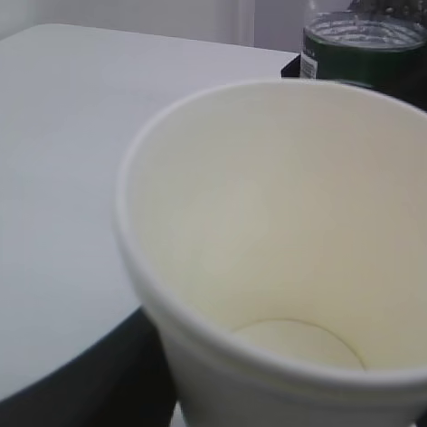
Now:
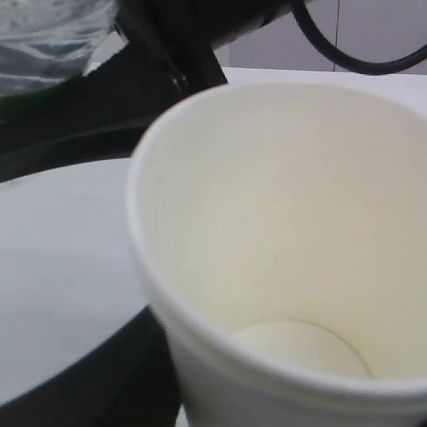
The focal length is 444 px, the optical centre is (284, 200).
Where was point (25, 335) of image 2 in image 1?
[84, 274]
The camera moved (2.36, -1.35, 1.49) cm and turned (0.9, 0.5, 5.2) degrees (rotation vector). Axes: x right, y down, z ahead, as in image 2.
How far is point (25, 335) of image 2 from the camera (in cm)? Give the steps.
Same point in image 1: (84, 274)
Lens distortion: small
Without the rotation = (84, 274) rotated by (-0.9, -0.5, -5.2) degrees = (87, 300)
Disparity in x = 87 - 25 = 62 px
Pixels from centre = 87 - 284 = -197 px
Depth = (focal length * move right - pixels from centre * move ahead) / disparity = (444 * 2.36 - (-197) * 1.49) / 62 = (1047.84 - (-293.53)) / 62 = 1341.37 / 62 = 21.6 cm
